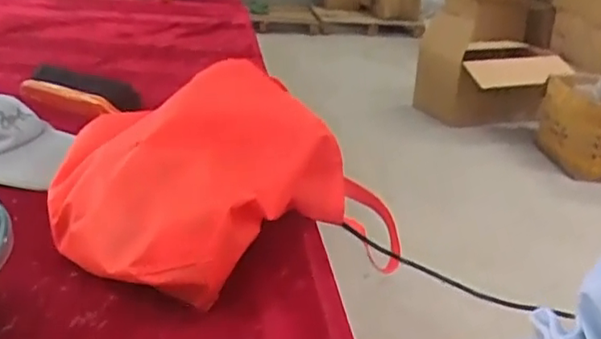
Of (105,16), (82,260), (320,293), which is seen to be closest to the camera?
(82,260)

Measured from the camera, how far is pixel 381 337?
1660 millimetres

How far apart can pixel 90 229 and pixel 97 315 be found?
0.233ft

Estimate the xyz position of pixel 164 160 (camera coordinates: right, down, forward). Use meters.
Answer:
(-0.124, -0.008, 0.546)

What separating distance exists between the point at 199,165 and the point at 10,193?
24.0 cm

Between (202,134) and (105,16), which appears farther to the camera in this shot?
(105,16)

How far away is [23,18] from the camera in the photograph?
5.540ft

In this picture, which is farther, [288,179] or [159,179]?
[288,179]

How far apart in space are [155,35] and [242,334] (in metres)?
1.268

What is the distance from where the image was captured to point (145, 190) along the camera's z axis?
20.64 inches

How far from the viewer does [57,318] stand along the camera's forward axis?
48.0 cm

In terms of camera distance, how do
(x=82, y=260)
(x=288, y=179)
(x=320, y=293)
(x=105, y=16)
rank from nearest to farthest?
1. (x=82, y=260)
2. (x=320, y=293)
3. (x=288, y=179)
4. (x=105, y=16)

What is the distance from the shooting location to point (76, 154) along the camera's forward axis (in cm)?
62.7

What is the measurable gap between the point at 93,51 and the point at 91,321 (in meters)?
0.799

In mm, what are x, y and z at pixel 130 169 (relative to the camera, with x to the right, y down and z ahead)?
(-153, 0, 539)

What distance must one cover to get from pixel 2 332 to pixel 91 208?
119mm

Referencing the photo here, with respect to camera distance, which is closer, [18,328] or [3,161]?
[18,328]

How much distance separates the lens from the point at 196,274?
19.30 inches

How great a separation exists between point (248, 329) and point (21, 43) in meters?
0.949

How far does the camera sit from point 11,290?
492 mm

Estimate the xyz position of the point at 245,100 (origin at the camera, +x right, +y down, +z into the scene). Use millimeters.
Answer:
(-57, -71, 621)

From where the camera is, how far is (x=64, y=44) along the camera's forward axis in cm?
119.3

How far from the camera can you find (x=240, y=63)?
695 millimetres
